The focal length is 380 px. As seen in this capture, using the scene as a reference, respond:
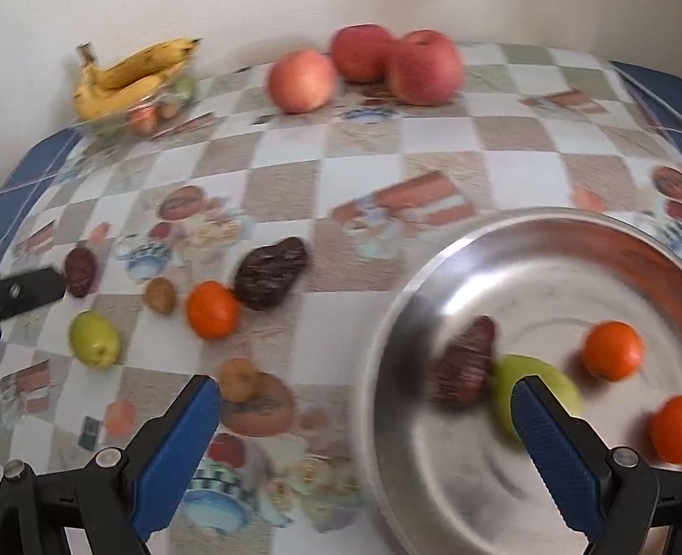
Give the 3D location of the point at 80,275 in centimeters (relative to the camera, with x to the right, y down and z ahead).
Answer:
(-23.3, -0.2, 27.7)

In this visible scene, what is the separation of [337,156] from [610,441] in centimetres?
28.9

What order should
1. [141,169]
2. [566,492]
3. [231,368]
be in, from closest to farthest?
[566,492] < [231,368] < [141,169]

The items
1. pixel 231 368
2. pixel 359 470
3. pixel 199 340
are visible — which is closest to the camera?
pixel 359 470

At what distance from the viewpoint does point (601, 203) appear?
23.4 centimetres

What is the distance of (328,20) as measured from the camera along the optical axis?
1.372 ft

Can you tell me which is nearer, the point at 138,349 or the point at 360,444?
the point at 360,444

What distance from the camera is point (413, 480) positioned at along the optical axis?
0.539 feet

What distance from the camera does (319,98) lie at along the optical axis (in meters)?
0.35

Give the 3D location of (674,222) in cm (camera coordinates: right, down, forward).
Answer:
(26.6, -4.4, 20.9)

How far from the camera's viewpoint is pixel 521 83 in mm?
348

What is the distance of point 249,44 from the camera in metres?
0.45

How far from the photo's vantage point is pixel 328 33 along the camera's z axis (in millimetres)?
434

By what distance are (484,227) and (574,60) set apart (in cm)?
35.0

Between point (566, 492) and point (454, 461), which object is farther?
point (454, 461)

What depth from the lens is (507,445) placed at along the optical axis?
16.9 centimetres

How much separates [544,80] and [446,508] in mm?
433

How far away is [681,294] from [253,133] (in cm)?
39.5

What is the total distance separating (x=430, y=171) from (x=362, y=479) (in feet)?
0.73

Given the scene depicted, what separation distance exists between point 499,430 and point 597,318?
0.315ft

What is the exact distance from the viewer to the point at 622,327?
15.6 cm

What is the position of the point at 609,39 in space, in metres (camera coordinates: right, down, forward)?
(0.374, -0.340, 0.348)

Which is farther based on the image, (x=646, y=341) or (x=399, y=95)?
(x=399, y=95)
